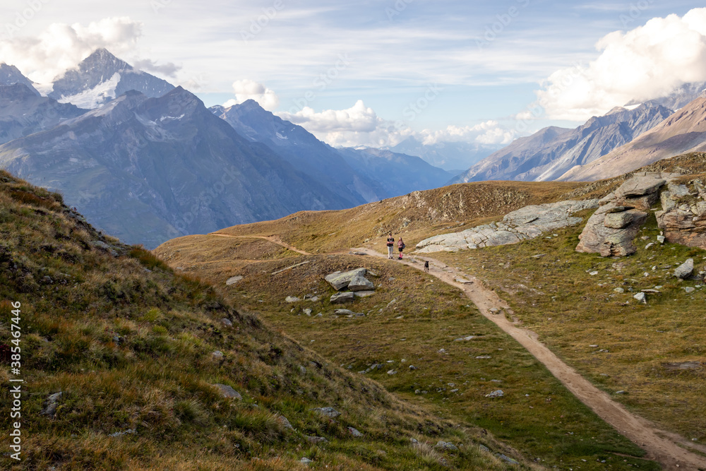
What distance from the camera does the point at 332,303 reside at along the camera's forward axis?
128ft

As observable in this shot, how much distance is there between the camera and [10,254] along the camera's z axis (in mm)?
11586

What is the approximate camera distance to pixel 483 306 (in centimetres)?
3300

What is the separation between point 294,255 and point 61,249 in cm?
5472

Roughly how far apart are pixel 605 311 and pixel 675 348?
22.2 ft

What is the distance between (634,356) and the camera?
21.9m

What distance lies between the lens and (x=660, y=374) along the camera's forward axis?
19.7 meters

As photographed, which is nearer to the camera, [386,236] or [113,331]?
[113,331]

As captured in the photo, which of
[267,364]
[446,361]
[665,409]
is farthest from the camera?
[446,361]

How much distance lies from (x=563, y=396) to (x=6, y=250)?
2449cm

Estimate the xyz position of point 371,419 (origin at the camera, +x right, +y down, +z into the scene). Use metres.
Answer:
(0.65, 6.65, 13.19)

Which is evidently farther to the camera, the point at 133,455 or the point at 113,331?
the point at 113,331

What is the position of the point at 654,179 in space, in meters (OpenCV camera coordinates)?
(32.94, -6.10, 39.97)

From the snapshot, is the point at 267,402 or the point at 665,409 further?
the point at 665,409

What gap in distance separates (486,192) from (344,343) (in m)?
56.3

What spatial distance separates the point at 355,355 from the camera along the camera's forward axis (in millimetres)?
26984

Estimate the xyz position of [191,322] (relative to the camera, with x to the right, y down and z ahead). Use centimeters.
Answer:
(-623, 336, 1412)

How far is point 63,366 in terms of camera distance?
8445mm

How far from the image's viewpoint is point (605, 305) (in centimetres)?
2908

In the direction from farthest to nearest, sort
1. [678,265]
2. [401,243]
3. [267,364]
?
[401,243] > [678,265] > [267,364]

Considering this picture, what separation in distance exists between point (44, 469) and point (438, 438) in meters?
11.8

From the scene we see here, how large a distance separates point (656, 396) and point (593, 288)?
1551cm

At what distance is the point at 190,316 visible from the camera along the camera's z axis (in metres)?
14.7
